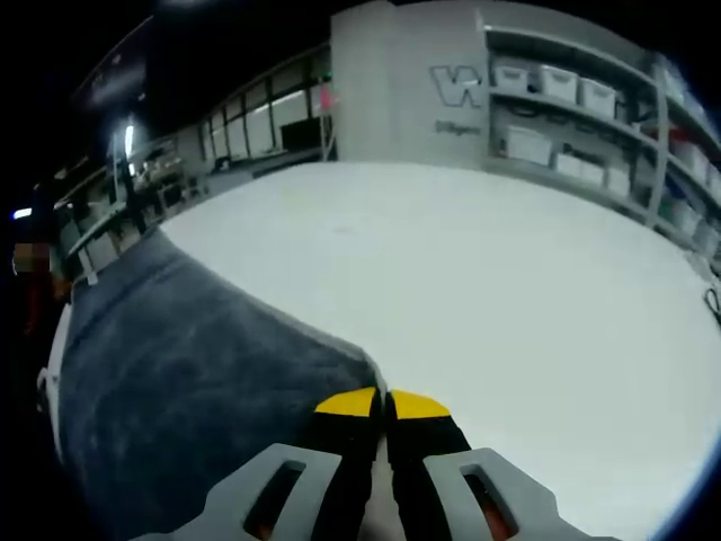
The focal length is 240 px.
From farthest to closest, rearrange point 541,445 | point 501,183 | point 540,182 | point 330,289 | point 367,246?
1. point 540,182
2. point 501,183
3. point 367,246
4. point 330,289
5. point 541,445

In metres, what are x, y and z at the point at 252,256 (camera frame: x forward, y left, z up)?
(0.260, 0.146, 0.031)

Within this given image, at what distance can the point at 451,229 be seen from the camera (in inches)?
11.25

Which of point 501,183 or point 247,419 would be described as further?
point 501,183

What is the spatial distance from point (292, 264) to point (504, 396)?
0.218 metres

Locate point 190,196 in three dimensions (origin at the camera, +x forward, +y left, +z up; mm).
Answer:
(2655, 2762, 1289)

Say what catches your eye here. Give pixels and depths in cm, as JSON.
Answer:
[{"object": "grey pillar", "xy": [406, 86], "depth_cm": 182.9}]

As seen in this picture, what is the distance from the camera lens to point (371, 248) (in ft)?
0.831

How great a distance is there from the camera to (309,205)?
0.400m

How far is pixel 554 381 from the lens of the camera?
10.9 cm

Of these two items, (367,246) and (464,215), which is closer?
(367,246)

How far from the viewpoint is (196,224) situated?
41.9cm

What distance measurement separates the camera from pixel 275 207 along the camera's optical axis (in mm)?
418

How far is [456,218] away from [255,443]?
33.6 cm

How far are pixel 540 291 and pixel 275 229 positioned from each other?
1.110 feet

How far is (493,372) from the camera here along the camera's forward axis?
0.123 metres

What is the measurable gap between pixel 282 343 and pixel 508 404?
0.462ft

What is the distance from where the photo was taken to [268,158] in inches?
78.95
